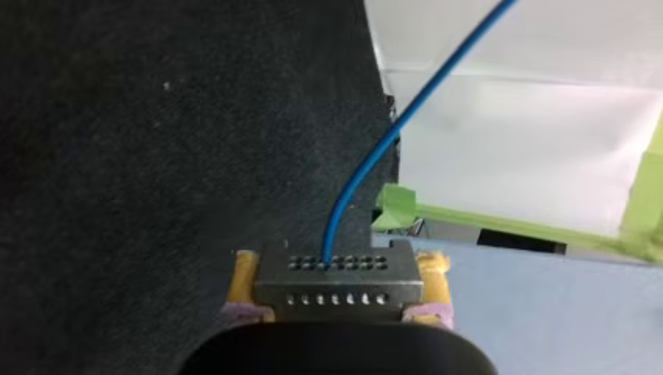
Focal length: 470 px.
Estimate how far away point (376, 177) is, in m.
0.587
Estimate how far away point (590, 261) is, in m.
0.549
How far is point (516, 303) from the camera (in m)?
0.630
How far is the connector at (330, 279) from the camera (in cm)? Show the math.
True size ≈ 3.9 cm
Edge pixels: (255, 279), (421, 281)
Size in the image = sqrt((421 - 255)^2 + (281 - 279)^2) = 166 px
Distance = focal length * true size / size in the image = 470 * 3.9 / 166 = 11.0 cm
